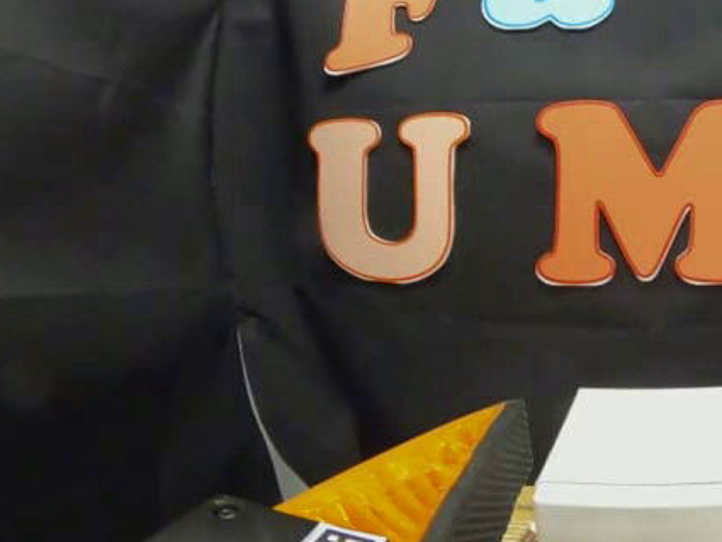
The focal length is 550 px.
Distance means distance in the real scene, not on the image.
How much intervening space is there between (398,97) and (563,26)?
12.54 inches

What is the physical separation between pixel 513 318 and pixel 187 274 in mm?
621

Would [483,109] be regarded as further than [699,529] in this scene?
Yes

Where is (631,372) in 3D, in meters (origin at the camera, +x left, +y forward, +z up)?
(-0.399, 0.759, -0.192)

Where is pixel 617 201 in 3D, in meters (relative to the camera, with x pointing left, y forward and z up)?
(-0.375, 0.728, 0.114)

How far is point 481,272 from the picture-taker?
2.812 feet

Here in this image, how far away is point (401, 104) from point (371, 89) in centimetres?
7.8

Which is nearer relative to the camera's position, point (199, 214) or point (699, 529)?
point (699, 529)

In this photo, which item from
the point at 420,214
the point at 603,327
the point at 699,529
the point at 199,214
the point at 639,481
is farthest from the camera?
the point at 199,214

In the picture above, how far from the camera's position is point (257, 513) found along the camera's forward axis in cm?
10.0

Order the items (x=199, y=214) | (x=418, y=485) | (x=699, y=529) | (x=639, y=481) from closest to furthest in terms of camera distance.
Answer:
(x=418, y=485) → (x=699, y=529) → (x=639, y=481) → (x=199, y=214)

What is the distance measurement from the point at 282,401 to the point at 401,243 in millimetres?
499

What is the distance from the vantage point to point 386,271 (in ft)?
3.108

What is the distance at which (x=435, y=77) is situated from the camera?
0.877 metres

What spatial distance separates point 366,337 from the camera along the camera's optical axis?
992mm

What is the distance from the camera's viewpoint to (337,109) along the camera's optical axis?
988mm

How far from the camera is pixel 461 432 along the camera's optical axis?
138 mm

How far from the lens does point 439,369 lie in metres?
0.930

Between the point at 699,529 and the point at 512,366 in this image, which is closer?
the point at 699,529

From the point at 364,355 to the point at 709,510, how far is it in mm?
749

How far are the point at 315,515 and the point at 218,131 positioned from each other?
3.674 feet

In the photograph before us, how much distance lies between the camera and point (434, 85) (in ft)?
2.882

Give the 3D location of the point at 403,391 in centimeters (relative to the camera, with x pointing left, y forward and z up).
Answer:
(-6.1, 97.9, -24.4)
